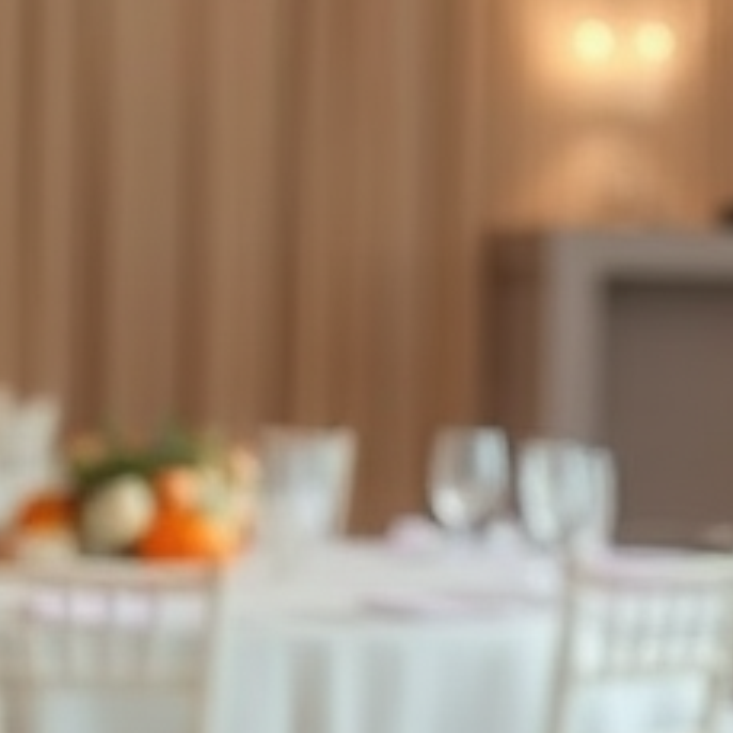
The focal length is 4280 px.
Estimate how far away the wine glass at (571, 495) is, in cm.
703.5
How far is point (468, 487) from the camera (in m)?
7.305
